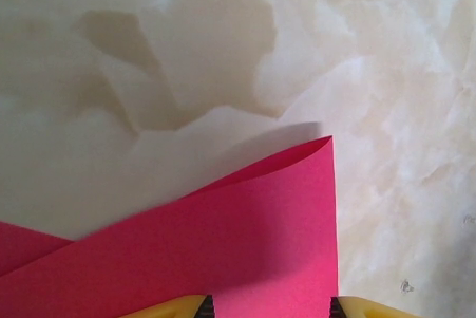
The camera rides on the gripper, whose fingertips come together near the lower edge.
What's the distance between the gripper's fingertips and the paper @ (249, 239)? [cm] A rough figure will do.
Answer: 2
